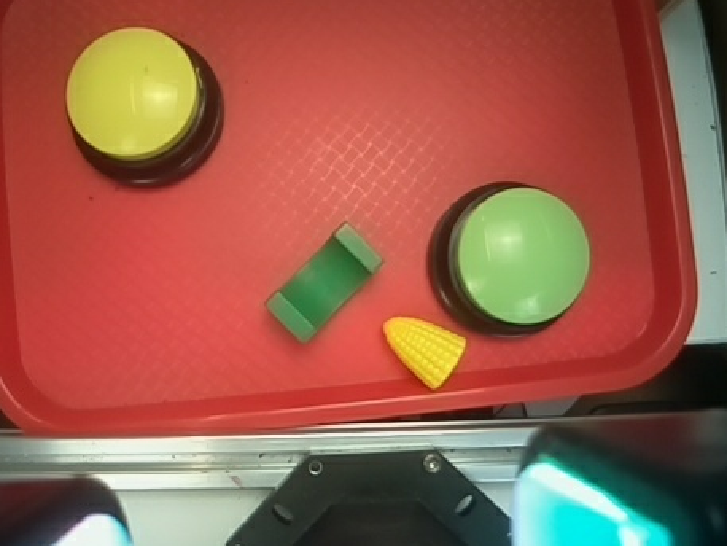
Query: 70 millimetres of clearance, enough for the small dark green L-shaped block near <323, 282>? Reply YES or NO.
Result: YES
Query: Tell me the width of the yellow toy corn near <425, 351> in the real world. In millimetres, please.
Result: 27 millimetres
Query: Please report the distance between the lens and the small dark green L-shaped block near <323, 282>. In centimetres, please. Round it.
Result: 29 centimetres
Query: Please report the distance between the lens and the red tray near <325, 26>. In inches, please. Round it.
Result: 12 inches
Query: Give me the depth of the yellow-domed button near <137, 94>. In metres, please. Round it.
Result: 0.27 metres
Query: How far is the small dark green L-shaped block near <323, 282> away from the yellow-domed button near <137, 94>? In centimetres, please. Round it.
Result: 14 centimetres
